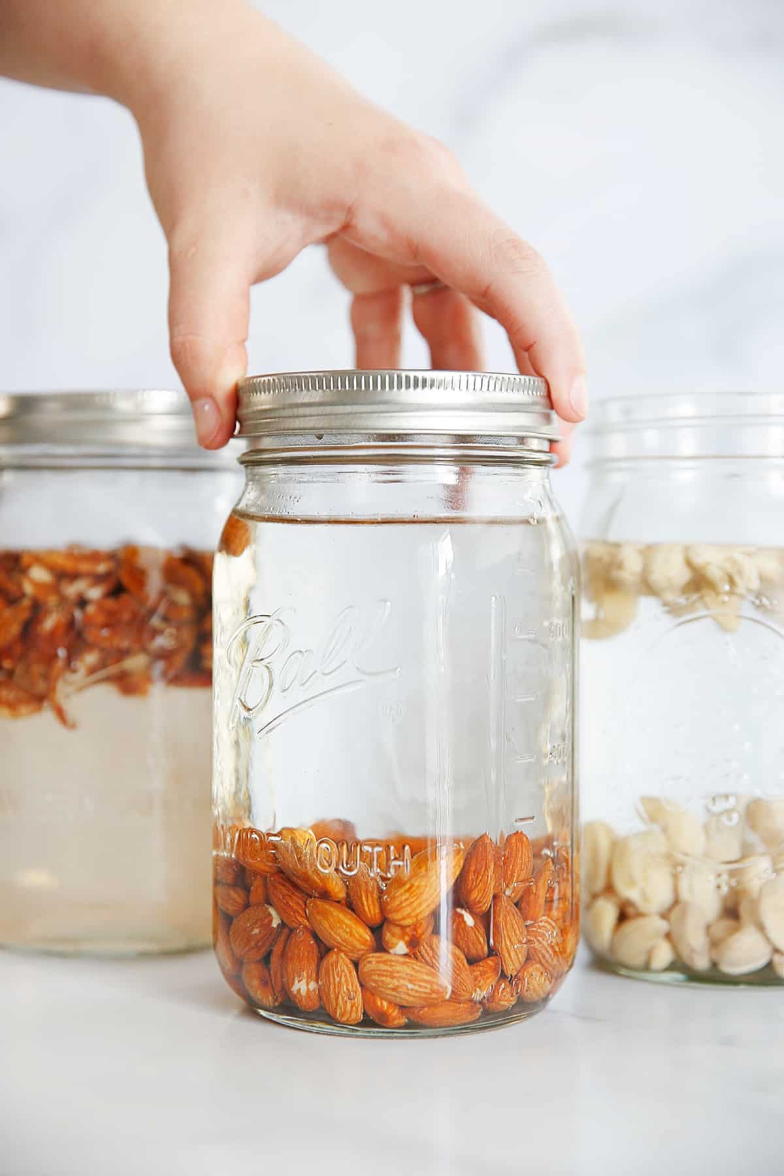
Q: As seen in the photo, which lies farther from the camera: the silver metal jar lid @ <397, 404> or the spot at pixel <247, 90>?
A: The spot at pixel <247, 90>
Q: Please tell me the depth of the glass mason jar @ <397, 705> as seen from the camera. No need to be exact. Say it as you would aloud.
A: Fifty-five centimetres
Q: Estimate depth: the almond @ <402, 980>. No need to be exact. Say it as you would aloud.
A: Fifty-three centimetres
